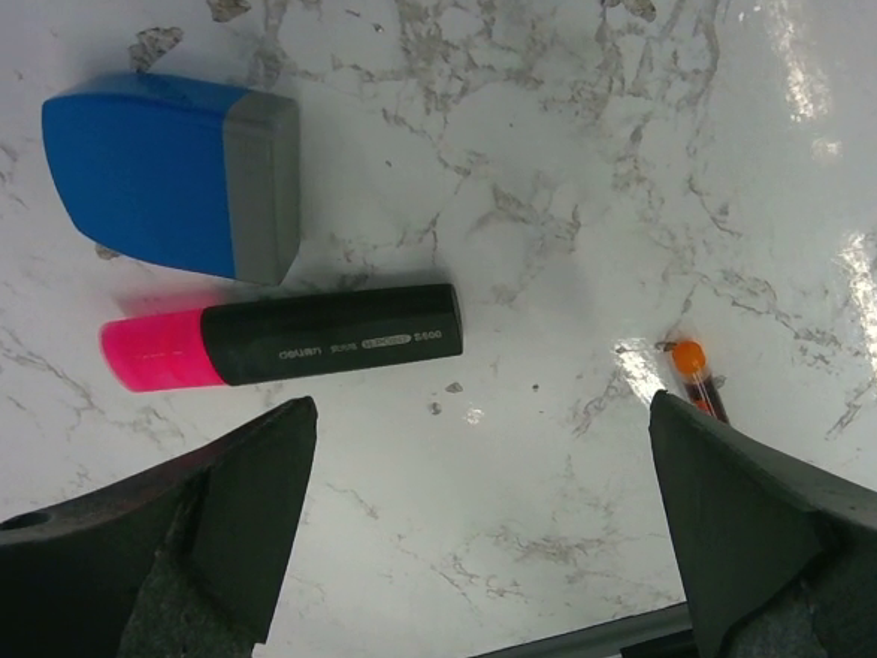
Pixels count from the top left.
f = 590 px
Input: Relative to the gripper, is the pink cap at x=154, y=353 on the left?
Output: yes
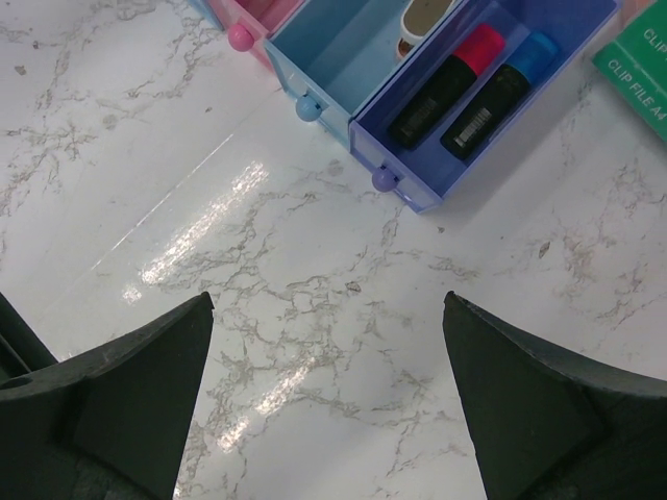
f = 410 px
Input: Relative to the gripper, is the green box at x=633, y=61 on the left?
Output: no
